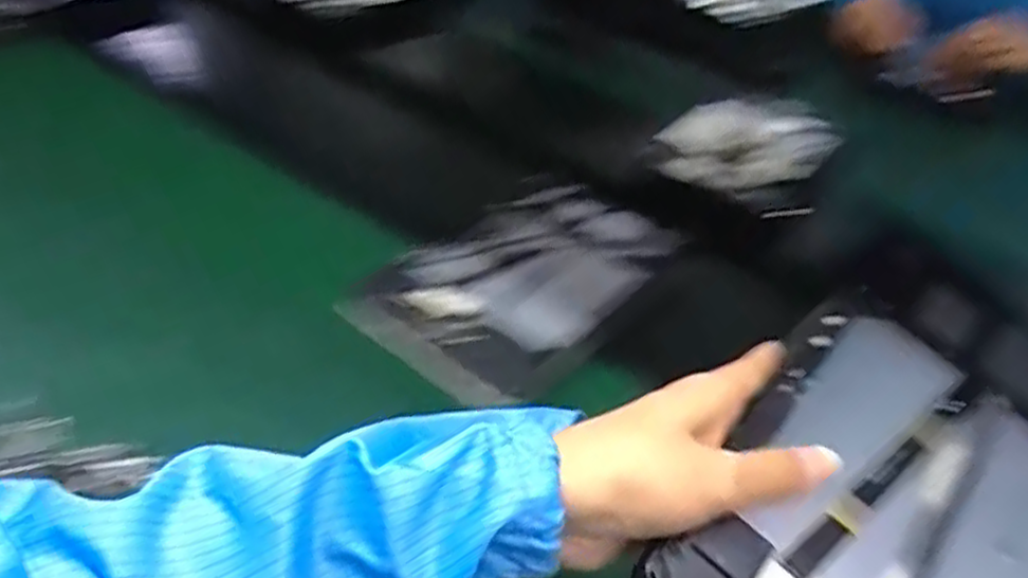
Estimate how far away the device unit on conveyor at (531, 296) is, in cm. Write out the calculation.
Edges: (336, 311), (683, 239)
Actual span ≈ 28.3 cm
Span in the image = sqrt((683 - 336)^2 + (311 - 239)^2) = 354 px
Focal length ≈ 800 px
Depth = focal length * actual span / span in the image = 800 * 28.3 / 354 = 64.0 cm
